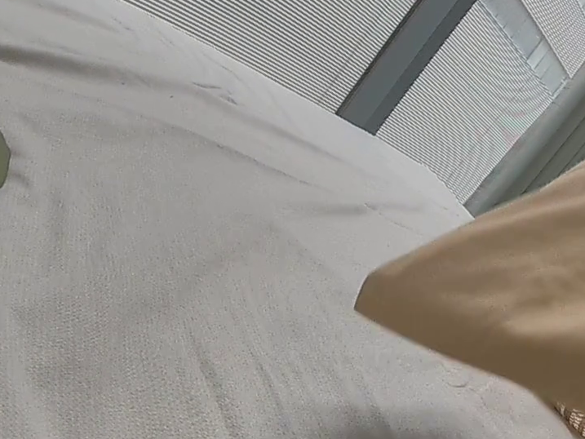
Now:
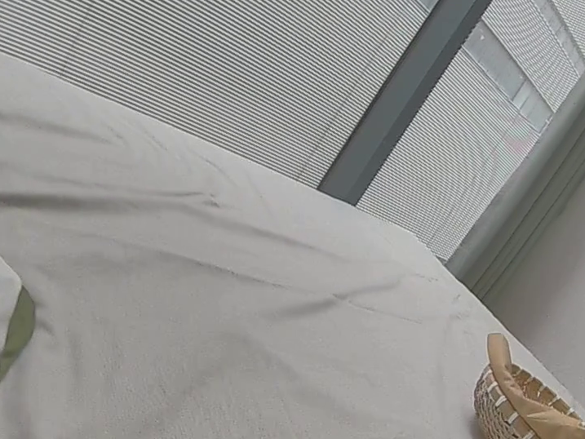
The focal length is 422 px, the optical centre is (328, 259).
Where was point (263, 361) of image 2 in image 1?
[293, 253]
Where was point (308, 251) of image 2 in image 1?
[333, 161]
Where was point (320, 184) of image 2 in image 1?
[337, 111]
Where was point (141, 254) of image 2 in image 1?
[149, 125]
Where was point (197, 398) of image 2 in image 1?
[215, 283]
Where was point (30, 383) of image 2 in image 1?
out of view
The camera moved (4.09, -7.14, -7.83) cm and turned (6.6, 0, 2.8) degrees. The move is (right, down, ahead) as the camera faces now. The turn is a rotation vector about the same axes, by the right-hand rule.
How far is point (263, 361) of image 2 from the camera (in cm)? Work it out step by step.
Match in image 1: (293, 253)
Lens distortion: small
Corrected for the turn = (293, 253) rotated by (-6.6, 0, -2.8) degrees = (294, 303)
Shift in y = 303 − 361 = -58 px
Pixels from centre = 303 − 259 = 44 px
Depth = (focal length × move down − pixels from centre × move ahead) ÷ shift = (422 × (-7.14) − 44 × (-7.83)) ÷ (-58) = (-3013.08 − (-344.52)) ÷ (-58) = -2668.56 ÷ (-58) = 46.0 cm
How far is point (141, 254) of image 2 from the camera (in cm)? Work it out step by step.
Match in image 1: (149, 125)
Lens distortion: too large to triangulate
Estimated depth ≈ 47.7 cm
